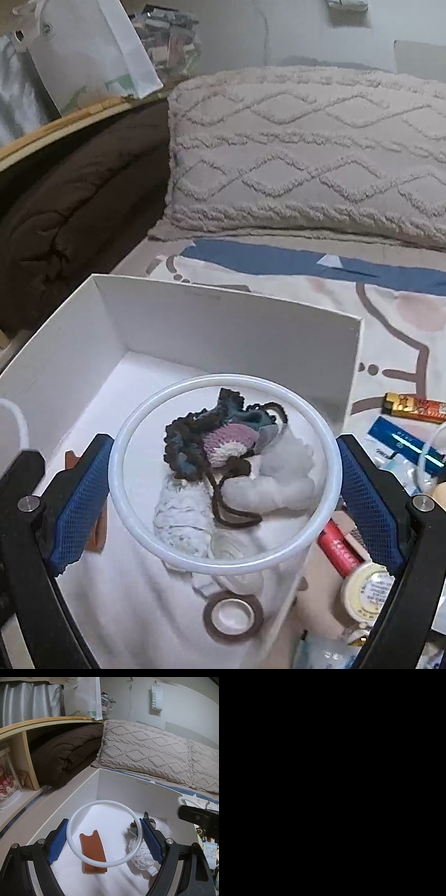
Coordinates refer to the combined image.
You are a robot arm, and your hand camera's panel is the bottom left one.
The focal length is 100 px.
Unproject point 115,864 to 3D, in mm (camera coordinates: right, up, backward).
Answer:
(6, -69, -74)

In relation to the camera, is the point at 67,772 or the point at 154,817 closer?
the point at 154,817

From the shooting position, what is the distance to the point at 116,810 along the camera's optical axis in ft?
1.055

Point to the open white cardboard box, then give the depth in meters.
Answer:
[135,791], 0.292 meters

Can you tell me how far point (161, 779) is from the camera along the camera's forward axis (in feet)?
1.869

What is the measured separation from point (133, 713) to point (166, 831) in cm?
114.0

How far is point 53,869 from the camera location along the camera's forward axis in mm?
139

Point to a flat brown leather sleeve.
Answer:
(92, 850)

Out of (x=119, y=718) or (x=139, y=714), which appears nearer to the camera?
(x=139, y=714)

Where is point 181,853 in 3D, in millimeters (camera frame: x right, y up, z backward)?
(58, -51, -54)

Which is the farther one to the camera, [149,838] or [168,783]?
[168,783]

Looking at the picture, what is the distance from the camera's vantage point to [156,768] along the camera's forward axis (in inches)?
22.07

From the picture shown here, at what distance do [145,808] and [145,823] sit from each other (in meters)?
0.225

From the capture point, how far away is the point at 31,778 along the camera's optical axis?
320 millimetres

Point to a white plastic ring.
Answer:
(105, 808)

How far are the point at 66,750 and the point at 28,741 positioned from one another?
30.0 centimetres

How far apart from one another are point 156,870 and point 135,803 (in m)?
0.207

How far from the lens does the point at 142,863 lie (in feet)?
0.502

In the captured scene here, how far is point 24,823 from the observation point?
0.782 ft

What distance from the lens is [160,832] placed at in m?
0.080
